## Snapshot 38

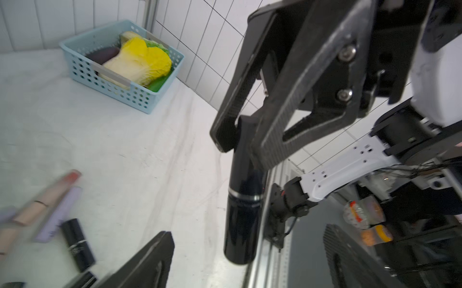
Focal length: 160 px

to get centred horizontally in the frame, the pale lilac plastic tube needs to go right.
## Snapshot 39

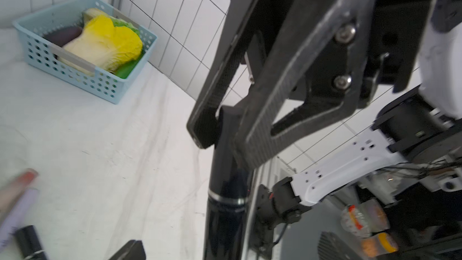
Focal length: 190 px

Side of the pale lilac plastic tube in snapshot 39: left.
